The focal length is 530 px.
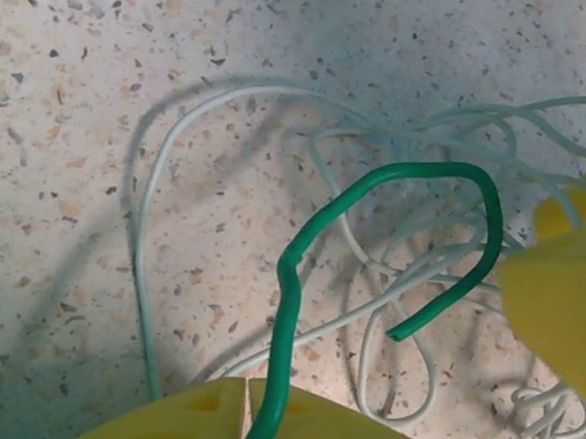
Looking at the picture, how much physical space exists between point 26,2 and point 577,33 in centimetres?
17.9

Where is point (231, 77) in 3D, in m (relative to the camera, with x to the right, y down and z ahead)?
(-0.014, -0.033, 0.121)

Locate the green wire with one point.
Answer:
(403,174)

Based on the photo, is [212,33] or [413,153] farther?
[413,153]

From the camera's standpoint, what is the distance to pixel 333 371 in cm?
11.8

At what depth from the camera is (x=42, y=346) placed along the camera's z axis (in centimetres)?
9.1

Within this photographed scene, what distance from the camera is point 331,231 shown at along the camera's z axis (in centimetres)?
12.6

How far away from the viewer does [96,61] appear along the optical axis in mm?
106

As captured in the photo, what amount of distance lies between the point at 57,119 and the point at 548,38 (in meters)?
0.161

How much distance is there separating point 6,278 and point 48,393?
2.2 centimetres

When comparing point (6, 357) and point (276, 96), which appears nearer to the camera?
point (6, 357)

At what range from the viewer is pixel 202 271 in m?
0.108

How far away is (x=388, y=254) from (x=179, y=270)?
0.175 ft

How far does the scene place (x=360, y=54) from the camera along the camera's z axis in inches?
5.57

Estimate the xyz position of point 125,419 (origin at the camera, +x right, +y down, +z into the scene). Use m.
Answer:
(-0.024, 0.028, 0.073)

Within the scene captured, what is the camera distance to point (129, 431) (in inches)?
2.73

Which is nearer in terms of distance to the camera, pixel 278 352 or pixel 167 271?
pixel 278 352

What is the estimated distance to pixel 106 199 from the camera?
0.101 meters
